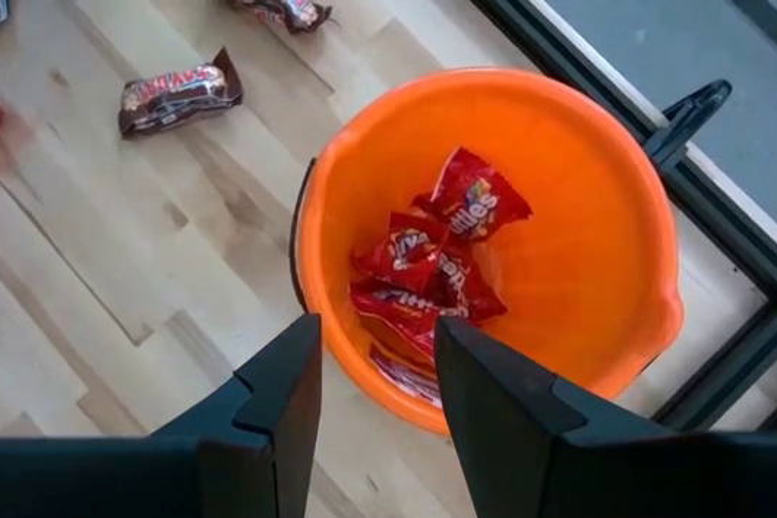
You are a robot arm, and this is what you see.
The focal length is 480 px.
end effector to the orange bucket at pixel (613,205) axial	5 inches
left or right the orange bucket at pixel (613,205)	right
